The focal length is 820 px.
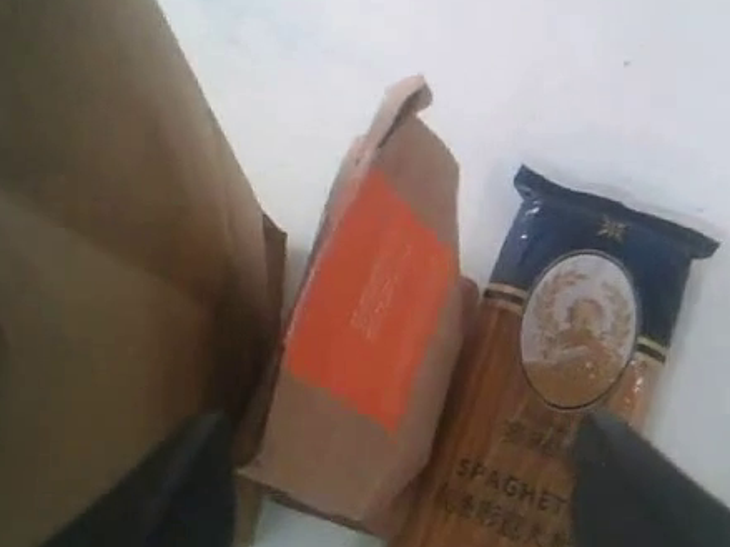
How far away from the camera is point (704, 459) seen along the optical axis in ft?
1.204

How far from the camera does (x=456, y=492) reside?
0.357m

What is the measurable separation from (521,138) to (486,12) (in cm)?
8.0

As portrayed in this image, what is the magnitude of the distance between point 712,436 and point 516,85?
202mm

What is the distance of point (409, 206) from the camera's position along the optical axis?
26.8 cm

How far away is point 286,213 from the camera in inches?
16.32

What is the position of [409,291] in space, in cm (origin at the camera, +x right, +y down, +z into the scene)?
(1.5, 0.6, 27.1)

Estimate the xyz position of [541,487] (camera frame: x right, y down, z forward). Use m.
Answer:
(0.076, 0.092, 0.351)

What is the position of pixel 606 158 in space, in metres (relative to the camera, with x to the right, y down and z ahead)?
(0.125, -0.059, 0.418)

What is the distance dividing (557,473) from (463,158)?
0.165m

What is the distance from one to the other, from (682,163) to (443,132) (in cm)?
12.4

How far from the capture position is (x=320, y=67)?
1.449 feet

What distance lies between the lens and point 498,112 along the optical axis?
43.0 cm

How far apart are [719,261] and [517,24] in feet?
0.548

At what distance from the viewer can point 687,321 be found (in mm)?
388

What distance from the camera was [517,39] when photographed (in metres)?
0.444

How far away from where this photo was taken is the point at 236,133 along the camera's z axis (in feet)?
1.416

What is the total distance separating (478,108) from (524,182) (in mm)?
50
